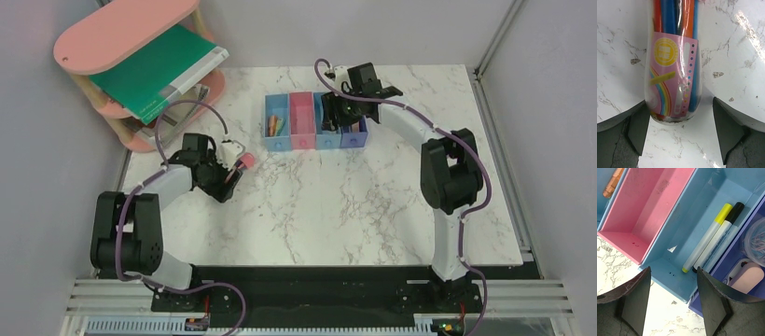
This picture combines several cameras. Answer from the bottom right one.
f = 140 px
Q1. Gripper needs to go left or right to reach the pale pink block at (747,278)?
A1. right

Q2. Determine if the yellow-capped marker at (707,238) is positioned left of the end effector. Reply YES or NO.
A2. NO

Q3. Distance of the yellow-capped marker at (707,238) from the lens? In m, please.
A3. 0.207

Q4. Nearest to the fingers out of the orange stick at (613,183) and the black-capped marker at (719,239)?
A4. black-capped marker

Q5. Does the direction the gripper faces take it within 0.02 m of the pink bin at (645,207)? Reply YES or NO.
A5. NO

